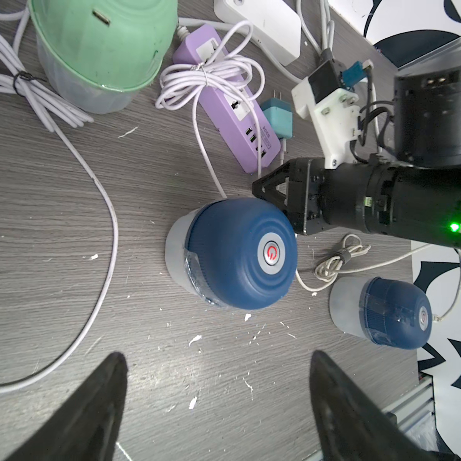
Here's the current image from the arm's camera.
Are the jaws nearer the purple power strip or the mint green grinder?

the mint green grinder

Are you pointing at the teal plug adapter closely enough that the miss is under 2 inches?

no

